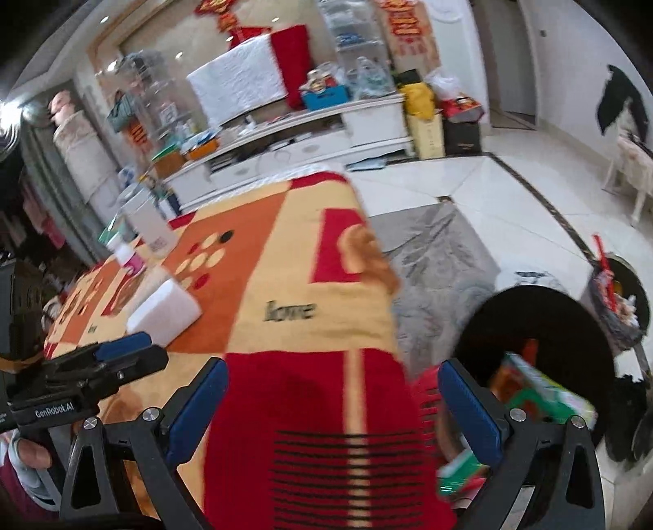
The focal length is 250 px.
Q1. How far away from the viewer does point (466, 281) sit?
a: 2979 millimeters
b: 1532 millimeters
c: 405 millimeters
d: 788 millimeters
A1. d

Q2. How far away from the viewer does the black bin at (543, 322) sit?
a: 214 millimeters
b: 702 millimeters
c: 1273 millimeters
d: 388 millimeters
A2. a

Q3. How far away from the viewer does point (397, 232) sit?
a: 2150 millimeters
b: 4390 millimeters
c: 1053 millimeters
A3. c

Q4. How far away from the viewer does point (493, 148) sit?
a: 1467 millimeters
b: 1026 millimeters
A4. a

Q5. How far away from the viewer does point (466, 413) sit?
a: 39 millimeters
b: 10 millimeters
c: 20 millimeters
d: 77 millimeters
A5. d

